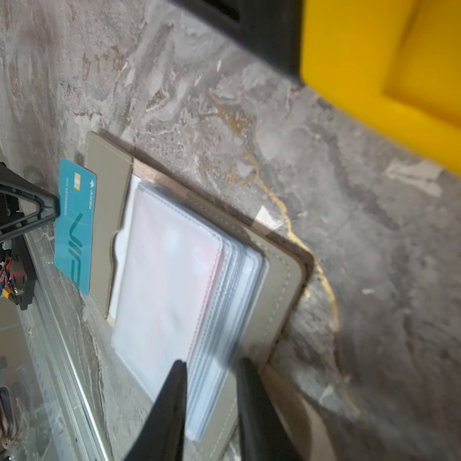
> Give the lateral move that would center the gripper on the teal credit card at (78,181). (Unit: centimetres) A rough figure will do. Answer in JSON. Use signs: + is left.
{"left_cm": 9}
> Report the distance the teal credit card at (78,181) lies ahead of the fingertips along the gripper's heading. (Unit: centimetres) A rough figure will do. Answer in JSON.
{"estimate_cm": 11}
